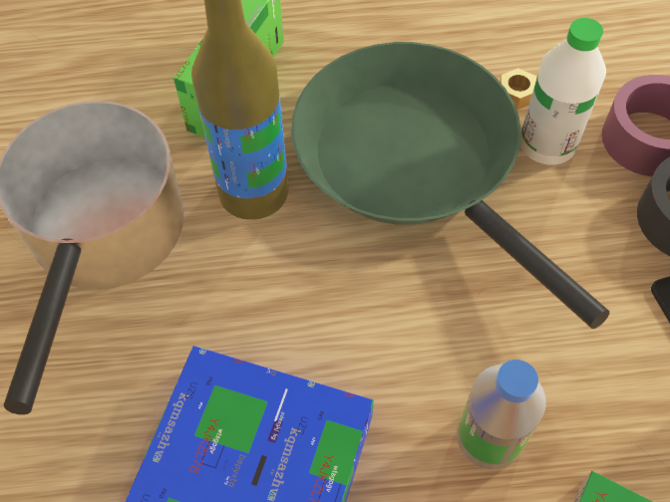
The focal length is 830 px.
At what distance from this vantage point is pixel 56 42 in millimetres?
1009

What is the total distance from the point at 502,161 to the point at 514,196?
0.133ft

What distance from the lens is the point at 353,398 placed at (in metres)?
0.72

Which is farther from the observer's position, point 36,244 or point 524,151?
point 524,151

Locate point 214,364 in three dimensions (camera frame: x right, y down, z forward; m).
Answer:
(-0.108, 0.102, 0.742)

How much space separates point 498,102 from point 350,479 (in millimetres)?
441

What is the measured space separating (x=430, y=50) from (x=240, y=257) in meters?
0.32

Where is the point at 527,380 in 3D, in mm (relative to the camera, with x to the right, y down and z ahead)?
(144, 98, 630)

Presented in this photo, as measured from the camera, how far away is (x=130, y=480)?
2.406ft

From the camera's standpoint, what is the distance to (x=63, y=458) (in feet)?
2.44

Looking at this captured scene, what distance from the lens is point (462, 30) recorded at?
39.73 inches

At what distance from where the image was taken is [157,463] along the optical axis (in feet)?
2.28

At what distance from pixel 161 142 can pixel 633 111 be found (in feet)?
1.70

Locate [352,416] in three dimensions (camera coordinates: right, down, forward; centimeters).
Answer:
(1.5, 14.3, 71.6)

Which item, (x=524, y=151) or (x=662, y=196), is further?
(x=524, y=151)

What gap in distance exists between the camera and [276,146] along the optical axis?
797mm

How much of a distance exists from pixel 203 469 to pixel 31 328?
18.8cm

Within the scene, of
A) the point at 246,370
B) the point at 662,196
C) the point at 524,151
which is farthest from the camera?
the point at 524,151

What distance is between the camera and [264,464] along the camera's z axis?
2.281ft

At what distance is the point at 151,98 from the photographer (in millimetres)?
961

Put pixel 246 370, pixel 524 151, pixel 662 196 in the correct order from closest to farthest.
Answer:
pixel 246 370 < pixel 662 196 < pixel 524 151

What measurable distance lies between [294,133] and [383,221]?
0.13m
